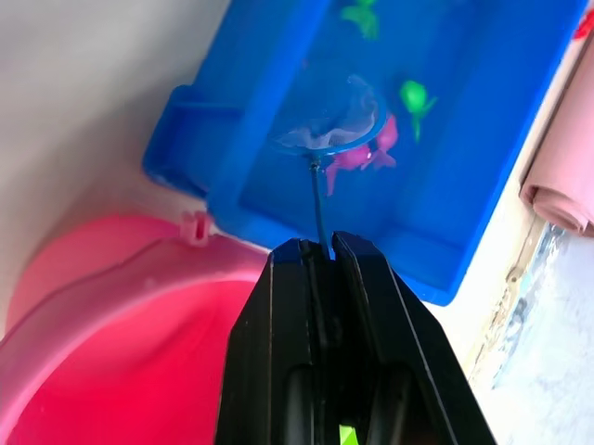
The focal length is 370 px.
depth check: the spot at pixel column 520, row 324 beyond the spot at pixel column 416, row 133?
Yes.
How much is the distance from the spot at pixel column 371, row 267 to the spot at pixel column 376, row 291? Report lengths in cm.
0.7 centimeters.
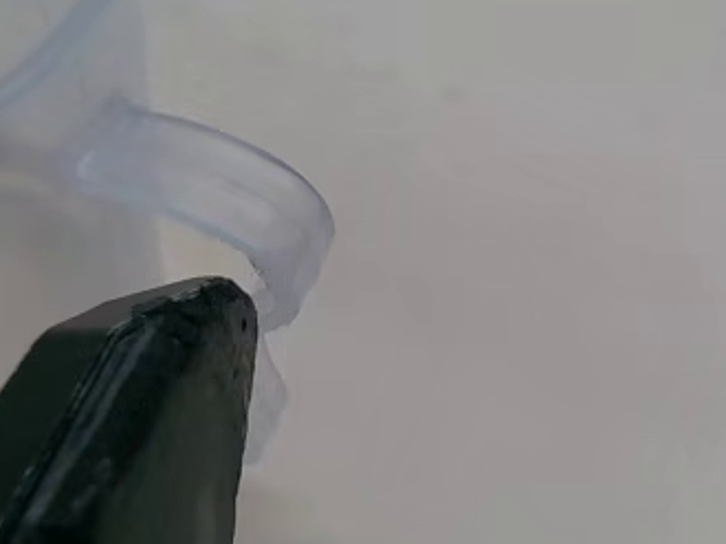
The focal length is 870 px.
depth check: the spot at pixel column 73, row 382 beyond the spot at pixel column 313, row 18?
No.
How much is the distance from the spot at pixel column 357, row 31 to the spot at pixel column 313, row 18? Report lengths in cm.
1.3 centimeters.
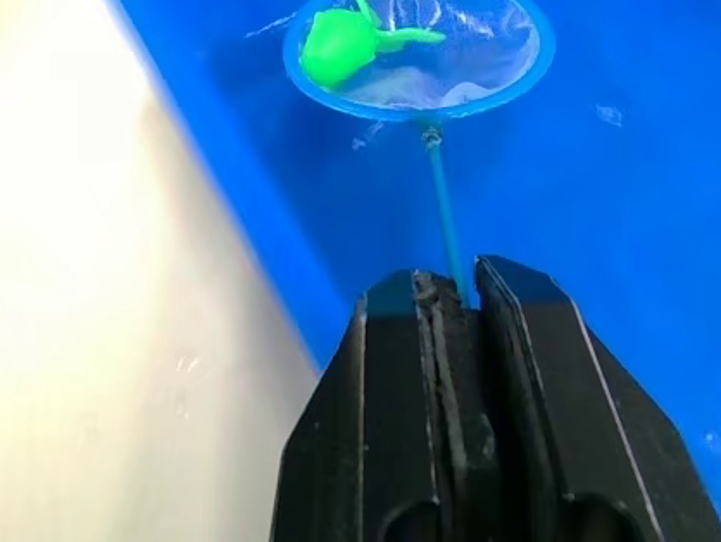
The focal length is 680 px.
depth check: the green toy fish seen at column 340, row 42 beyond the spot at pixel column 487, row 489?
Yes.
How much is the distance from the green toy fish seen at column 340, row 42 to the spot at pixel column 399, row 325? Report lengths in cm.
12.5 centimeters.
